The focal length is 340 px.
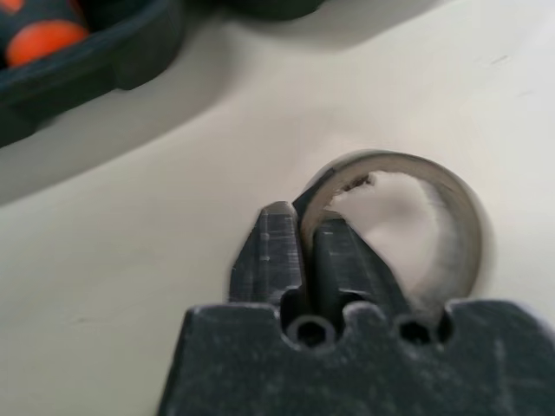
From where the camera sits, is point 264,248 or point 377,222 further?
point 377,222

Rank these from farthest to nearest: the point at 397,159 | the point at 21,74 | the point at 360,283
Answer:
1. the point at 397,159
2. the point at 21,74
3. the point at 360,283

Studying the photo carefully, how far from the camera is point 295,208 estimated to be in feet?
0.341

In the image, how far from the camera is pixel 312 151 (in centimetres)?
11.2

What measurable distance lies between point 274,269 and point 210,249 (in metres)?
0.042

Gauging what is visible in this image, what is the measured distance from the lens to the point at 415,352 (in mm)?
54

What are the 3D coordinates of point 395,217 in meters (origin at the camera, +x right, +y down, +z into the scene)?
(0.037, 0.003, 0.105)

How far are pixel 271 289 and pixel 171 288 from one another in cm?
4.9

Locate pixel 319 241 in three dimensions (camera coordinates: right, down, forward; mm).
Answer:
(10, 8, 77)

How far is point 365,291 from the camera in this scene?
6.2cm

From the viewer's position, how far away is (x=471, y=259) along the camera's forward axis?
0.097 metres

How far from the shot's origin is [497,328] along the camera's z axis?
2.24 inches

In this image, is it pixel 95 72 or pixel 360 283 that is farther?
pixel 95 72

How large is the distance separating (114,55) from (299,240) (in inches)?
2.95

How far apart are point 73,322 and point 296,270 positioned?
7.1 cm

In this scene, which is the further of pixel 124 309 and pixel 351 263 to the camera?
pixel 124 309

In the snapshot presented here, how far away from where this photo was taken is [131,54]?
0.340 feet

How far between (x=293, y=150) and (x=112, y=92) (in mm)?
69

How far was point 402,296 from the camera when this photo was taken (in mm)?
64

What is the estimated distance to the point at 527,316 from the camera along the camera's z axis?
60mm

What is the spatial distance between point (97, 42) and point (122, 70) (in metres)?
0.016

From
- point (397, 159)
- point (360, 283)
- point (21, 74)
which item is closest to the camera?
point (360, 283)

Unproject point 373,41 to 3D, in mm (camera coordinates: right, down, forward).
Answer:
(39, -66, 137)
